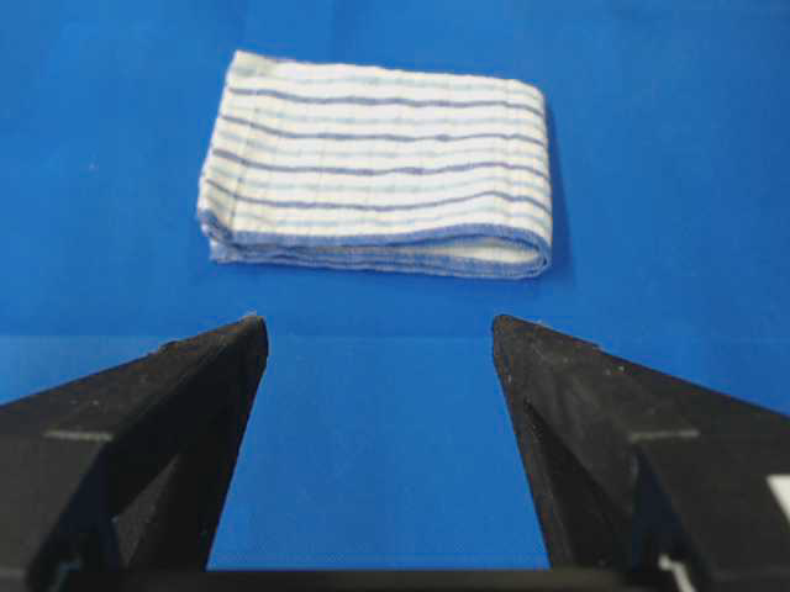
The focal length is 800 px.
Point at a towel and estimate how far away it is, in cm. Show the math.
Pixel: (377, 164)
Edge pixels: (206, 155), (550, 176)
Span in pixels = √((550 - 206)² + (176 - 155)²) = 345 px
Real span ≈ 17.7 cm
Depth = focal length × real span / span in pixels = 800 × 17.7 / 345 = 41.0 cm
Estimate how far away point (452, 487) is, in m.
0.32
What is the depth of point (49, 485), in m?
0.08
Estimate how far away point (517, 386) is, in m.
0.14
